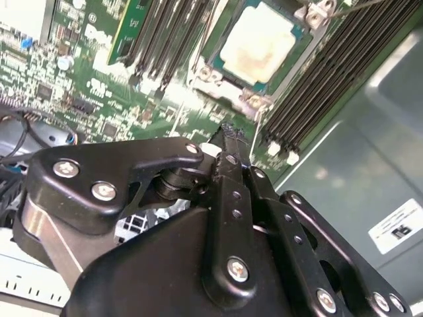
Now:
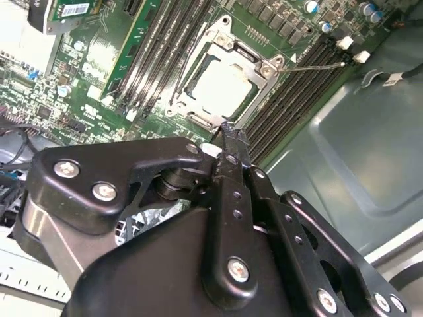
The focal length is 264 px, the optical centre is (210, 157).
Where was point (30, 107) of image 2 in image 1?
[28, 87]
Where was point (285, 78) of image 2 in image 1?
[338, 26]
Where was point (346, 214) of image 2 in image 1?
out of view
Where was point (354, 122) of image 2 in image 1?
out of view
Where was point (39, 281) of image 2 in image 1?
[52, 289]
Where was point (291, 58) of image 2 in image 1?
[344, 1]
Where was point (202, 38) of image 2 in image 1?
out of view
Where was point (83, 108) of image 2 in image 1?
[89, 84]
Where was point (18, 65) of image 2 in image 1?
[8, 32]
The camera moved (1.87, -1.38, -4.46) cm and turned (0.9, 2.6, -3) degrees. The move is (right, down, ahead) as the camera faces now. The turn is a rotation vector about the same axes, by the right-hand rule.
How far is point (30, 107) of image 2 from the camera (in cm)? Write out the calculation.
Same point in image 1: (28, 87)
Lens distortion: small
Without the rotation = (28, 87) rotated by (-0.9, -2.6, 3) degrees = (15, 79)
Parallax in y = 79 - 107 = -28 px
Pixels from centre = 79 - 157 = -78 px
Depth = (focal length * move down - pixels from centre * move ahead) / parallax = (264 * (-1.38) - (-78) * (-4.46)) / (-28) = (-364.32 - 347.88) / (-28) = -712.2 / (-28) = 25.4 cm
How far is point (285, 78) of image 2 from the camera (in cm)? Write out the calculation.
Same point in image 1: (338, 26)
Lens distortion: small
Without the rotation = (338, 26) rotated by (-0.9, -2.6, 3) degrees = (329, 40)
Parallax in x = 329 - 285 = 44 px
Pixels from centre = 329 - 210 = 119 px
Depth = (focal length * move right - pixels from centre * move ahead) / parallax = (264 * 1.87 - 119 * (-4.46)) / 44 = (493.68 - (-530.74)) / 44 = 1024.42 / 44 = 23.3 cm
